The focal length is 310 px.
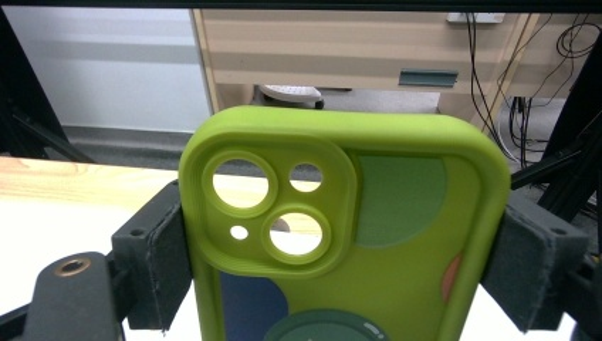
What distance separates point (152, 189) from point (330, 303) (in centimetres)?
33.1

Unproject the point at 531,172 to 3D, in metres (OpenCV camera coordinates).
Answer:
(0.771, 0.008, 1.019)

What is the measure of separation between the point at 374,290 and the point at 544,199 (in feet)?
4.377

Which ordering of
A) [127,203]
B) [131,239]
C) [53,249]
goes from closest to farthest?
1. [131,239]
2. [53,249]
3. [127,203]

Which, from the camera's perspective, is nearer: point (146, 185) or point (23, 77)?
point (146, 185)

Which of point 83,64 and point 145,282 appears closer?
point 145,282

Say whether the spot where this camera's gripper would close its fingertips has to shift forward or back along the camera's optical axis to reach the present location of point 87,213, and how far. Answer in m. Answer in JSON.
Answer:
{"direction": "forward", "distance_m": 0.191}

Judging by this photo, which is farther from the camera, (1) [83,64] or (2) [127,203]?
(1) [83,64]

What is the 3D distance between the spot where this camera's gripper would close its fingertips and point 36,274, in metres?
0.273

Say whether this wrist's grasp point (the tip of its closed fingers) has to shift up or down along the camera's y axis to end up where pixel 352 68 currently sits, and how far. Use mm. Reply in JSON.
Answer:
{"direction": "up", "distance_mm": 410}

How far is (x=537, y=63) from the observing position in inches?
43.48

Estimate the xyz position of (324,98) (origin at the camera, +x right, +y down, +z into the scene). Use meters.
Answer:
(0.155, -0.457, 1.970)

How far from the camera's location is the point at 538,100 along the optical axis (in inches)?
55.67

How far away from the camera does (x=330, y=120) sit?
0.201ft

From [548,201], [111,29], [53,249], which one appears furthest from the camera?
[111,29]

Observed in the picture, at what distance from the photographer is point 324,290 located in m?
0.079

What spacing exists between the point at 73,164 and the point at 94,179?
57mm

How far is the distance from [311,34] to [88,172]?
3.238 ft

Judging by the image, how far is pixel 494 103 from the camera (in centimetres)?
121.4

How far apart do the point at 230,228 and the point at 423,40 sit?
1.244 m

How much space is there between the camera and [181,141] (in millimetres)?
1537

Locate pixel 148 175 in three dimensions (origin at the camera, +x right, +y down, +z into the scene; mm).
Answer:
(-188, 6, 382)

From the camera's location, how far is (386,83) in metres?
1.244

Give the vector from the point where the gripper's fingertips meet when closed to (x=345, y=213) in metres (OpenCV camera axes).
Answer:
(0.001, 0.003, -0.043)

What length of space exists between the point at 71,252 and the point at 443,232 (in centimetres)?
30.9

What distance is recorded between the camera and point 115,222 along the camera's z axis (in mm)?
294

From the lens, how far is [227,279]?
0.267 feet
